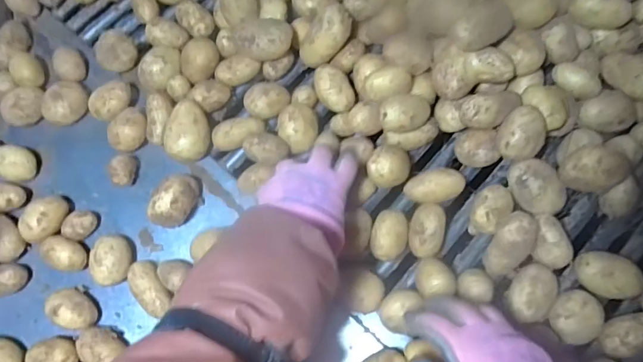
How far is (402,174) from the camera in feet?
1.609

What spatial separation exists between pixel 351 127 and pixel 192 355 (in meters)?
0.317

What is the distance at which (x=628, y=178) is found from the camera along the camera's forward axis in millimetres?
465

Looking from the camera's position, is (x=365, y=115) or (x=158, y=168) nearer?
(x=365, y=115)

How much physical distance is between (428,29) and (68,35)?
478 millimetres

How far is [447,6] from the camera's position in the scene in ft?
1.582

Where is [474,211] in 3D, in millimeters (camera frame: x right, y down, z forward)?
(163, 32, 483)

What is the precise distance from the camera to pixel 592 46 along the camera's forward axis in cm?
52.7

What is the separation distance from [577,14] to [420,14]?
17.0 centimetres

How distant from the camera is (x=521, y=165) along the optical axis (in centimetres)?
48.0

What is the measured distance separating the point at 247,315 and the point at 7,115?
45.1 centimetres

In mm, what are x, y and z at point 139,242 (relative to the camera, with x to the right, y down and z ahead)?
(-210, 71, 526)

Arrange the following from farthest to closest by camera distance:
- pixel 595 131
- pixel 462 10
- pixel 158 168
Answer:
1. pixel 158 168
2. pixel 595 131
3. pixel 462 10

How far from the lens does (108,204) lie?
1.784 ft

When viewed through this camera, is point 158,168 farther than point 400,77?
Yes

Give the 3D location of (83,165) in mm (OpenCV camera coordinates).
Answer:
(-294, -19, 563)

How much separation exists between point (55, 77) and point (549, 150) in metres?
0.617

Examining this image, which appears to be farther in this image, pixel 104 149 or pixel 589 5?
pixel 104 149

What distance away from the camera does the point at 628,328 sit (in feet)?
1.405

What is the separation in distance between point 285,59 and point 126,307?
0.343 m

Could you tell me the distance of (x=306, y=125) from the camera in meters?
0.519

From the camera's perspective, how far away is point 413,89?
515mm

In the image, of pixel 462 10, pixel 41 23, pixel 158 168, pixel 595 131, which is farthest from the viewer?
pixel 41 23
